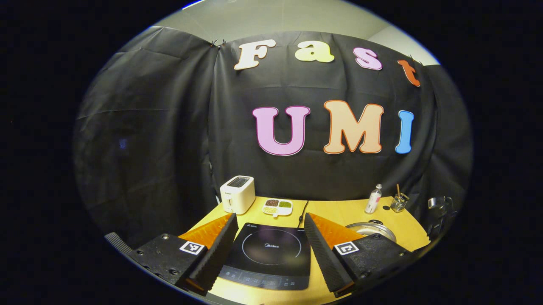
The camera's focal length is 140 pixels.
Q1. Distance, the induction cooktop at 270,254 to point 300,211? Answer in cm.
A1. 35.6

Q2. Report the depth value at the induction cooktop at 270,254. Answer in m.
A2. 0.322

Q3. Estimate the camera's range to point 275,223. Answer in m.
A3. 0.547

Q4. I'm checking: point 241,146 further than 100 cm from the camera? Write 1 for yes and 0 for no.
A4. 0

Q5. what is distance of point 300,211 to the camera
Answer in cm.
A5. 64.1

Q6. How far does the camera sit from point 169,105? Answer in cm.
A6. 50.2

